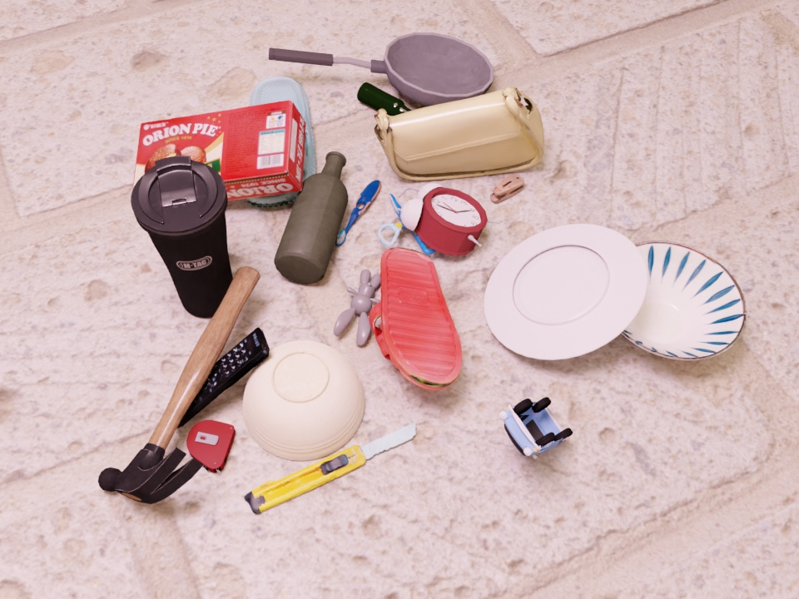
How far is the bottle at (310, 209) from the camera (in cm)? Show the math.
Edge pixels: (340, 152), (293, 282)
Physical size parallel to the image plane ≈ 19.2 cm
Size in pixels = √((340 − 293)² + (282 − 152)²) = 138 px
Focal length ≈ 760 px
Depth = focal length × physical size ÷ size in pixels = 760 × 19.2 ÷ 138 = 105.7 cm
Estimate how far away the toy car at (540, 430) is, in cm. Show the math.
Edge pixels: (520, 401), (552, 447)
Physical size parallel to the image plane ≈ 6.3 cm
Size in pixels = √((552 − 520)² + (447 − 401)²) = 56 px
Depth = focal length × physical size ÷ size in pixels = 760 × 6.3 ÷ 56 = 85.5 cm
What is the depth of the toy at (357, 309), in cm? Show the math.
Edge pixels: (380, 274), (356, 342)
Physical size parallel to the image plane ≈ 9.4 cm
Size in pixels = √((380 − 356)² + (342 − 274)²) = 72 px
Depth = focal length × physical size ÷ size in pixels = 760 × 9.4 ÷ 72 = 99.2 cm
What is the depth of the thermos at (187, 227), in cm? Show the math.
Edge pixels: (155, 163), (226, 294)
Physical size parallel to the image plane ≈ 18.1 cm
Size in pixels = √((226 − 155)² + (294 − 163)²) = 149 px
Depth = focal length × physical size ÷ size in pixels = 760 × 18.1 ÷ 149 = 92.3 cm
